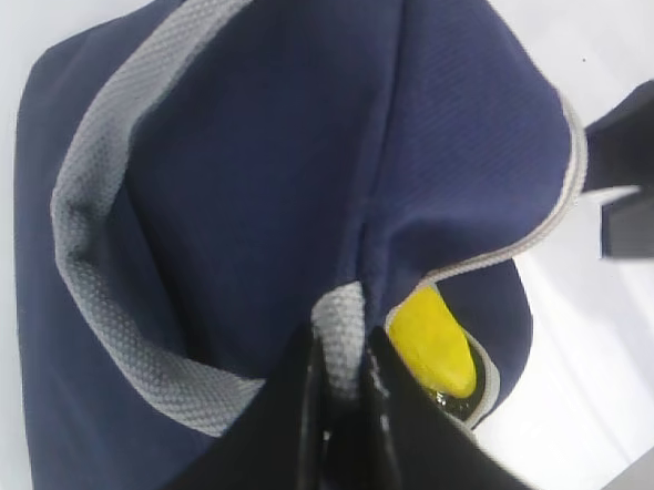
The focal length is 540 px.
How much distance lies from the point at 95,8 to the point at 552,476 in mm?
530

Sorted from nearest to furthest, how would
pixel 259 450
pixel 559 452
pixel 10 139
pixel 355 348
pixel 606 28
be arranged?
pixel 259 450 < pixel 355 348 < pixel 10 139 < pixel 559 452 < pixel 606 28

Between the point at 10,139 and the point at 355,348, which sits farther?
the point at 10,139

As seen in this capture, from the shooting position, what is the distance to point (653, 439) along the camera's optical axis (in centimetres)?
60.4

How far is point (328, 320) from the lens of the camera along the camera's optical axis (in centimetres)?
9.8

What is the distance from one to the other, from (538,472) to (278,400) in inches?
19.13

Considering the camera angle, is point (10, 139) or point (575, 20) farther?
point (575, 20)

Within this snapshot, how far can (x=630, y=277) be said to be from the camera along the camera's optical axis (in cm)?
65.3

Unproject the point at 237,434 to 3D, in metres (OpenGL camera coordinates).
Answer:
(-0.013, -0.027, -0.078)

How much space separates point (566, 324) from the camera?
56.7 cm

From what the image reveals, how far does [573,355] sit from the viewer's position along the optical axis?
1.841 feet

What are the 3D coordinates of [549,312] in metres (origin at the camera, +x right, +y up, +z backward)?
(0.223, -0.067, -0.553)

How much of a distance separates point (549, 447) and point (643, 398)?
0.18 m

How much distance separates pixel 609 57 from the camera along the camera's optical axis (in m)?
0.67

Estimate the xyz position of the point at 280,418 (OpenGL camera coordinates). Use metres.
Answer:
(-0.007, -0.026, -0.082)

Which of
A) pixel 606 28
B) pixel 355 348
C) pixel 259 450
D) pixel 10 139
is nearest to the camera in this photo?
pixel 259 450

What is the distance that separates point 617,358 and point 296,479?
63.2 cm

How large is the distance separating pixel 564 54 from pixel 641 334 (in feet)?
1.09

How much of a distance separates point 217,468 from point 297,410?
0.02m

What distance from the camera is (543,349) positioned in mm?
535

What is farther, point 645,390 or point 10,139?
point 645,390

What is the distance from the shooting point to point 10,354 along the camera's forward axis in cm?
29.2

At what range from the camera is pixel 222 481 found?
0.218 ft
